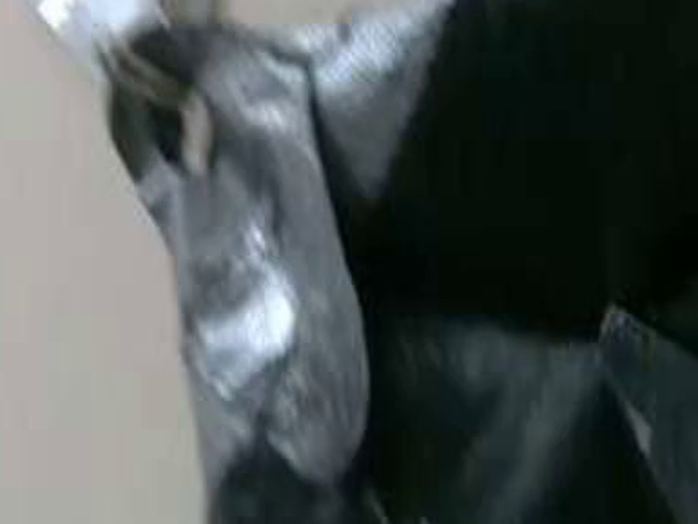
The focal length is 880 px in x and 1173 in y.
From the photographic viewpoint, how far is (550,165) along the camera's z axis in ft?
0.387

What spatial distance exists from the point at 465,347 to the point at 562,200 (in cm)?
2.3

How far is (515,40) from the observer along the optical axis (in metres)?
0.114

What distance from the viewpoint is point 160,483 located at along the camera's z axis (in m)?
0.189

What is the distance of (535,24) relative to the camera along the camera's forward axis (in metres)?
0.113

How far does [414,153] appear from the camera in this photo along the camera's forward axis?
123 mm

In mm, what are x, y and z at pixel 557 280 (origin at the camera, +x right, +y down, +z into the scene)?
(27, 2, 124)

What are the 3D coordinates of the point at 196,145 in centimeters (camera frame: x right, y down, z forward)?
(-2.5, -1.4, 14.5)

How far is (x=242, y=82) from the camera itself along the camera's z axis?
138 mm

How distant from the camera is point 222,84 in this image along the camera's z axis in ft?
0.461

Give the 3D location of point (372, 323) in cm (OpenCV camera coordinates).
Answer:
(0.3, 0.7, 13.5)

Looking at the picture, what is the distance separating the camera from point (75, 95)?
0.598 ft

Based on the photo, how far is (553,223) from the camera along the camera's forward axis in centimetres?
12.1
